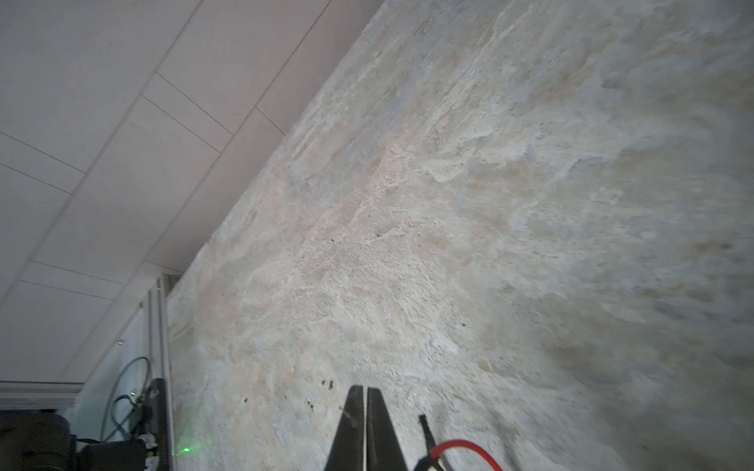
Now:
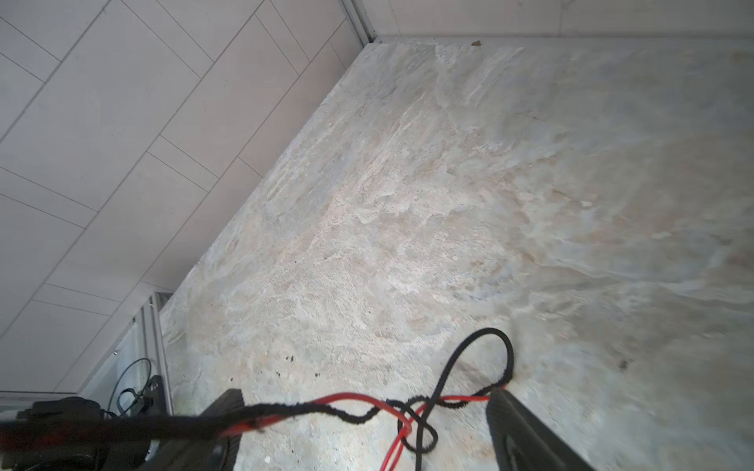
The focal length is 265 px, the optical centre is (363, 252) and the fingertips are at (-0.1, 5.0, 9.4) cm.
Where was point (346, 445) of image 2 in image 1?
out of view
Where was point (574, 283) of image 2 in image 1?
out of view
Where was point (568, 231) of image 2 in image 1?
out of view
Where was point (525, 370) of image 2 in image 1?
out of view
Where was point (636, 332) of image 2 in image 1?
out of view
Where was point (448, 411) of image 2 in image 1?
out of view
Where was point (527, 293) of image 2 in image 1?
out of view
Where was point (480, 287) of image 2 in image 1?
[733, 296]
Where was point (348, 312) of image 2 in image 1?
[422, 321]
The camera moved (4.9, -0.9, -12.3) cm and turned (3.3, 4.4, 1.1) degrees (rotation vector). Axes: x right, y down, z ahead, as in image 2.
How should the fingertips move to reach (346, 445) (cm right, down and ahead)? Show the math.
Match in image 1: out of view, so can't triangulate
Depth ≈ 26.4 cm
Right of the camera ≈ -1.6 cm
Down from the camera ≈ 17.9 cm
From the fingertips = (right, down, depth) − fingertips = (-1.6, 17.9, 26.4) − (-0.1, 5.0, 9.4) = (-1.5, 12.9, 17.0) cm
Would the fingertips close on that exact spot? no
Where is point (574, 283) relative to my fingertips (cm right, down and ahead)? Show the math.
Match in image 1: out of view, so can't triangulate
Depth ≈ 22.3 cm
Right of the camera ≈ 17.8 cm
Down from the camera ≈ 2.3 cm
From the fingertips = (right, down, depth) − fingertips = (17.8, 2.3, 22.3) − (-0.1, 5.0, 9.4) = (17.9, -2.7, 12.9) cm
Would the fingertips close on that exact spot? no
